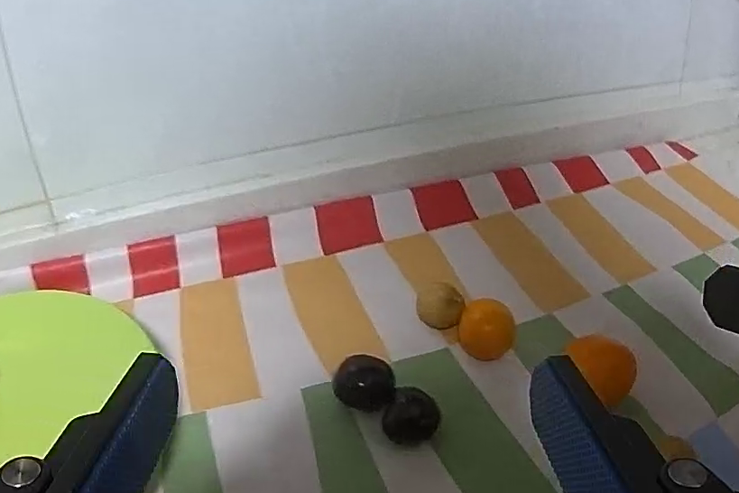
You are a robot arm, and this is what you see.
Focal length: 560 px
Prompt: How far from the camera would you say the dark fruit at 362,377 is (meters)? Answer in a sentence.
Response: The dark fruit at 362,377 has a depth from the camera of 0.25 meters.

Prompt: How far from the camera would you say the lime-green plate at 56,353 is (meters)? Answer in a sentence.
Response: The lime-green plate at 56,353 has a depth from the camera of 0.29 meters.

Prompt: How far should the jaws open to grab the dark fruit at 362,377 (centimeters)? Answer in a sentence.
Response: To fit around the dark fruit at 362,377, the fingers should spread 3 centimeters.

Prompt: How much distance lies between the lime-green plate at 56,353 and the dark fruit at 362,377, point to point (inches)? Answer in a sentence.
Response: A straight line from the lime-green plate at 56,353 to the dark fruit at 362,377 would be 7 inches long.

